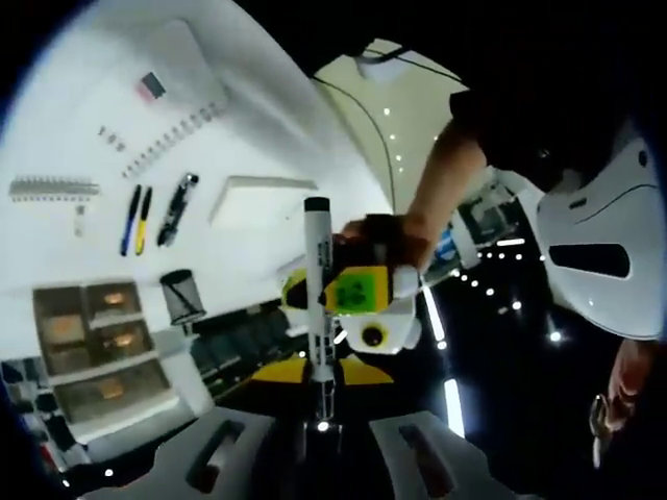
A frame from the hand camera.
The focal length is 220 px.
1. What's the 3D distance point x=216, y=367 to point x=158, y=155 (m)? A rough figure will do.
Around 5.6 m, point to point.
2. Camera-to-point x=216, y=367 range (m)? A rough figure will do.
About 4.4 m.
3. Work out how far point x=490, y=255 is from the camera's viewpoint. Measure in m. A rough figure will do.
Somewhere near 4.9 m.
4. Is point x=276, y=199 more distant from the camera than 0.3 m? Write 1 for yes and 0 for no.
1
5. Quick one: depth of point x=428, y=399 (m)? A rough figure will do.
I'd estimate 2.3 m.
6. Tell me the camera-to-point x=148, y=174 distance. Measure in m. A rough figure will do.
Somewhere near 0.2 m.
